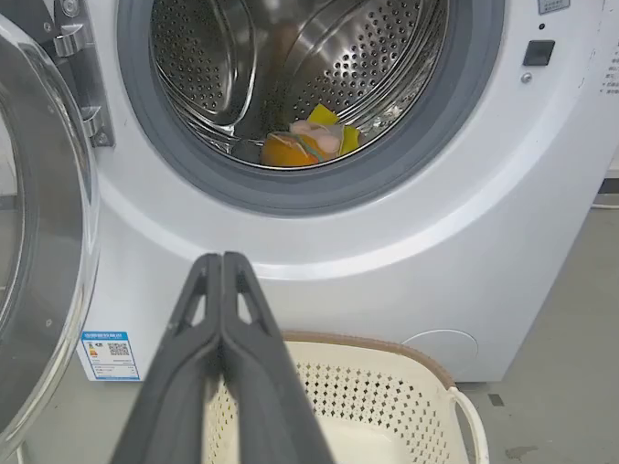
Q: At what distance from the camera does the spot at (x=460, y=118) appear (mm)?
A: The depth is 466 mm.
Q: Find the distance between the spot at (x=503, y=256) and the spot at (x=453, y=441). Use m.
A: Roughly 0.212 m in a straight line.
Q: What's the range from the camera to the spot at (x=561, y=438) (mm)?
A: Estimated at 664 mm.
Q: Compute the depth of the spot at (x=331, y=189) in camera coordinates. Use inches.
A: Close to 19.8 in.
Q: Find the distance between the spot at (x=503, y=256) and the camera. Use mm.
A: I'd say 547 mm.
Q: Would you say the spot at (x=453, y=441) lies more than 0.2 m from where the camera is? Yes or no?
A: Yes
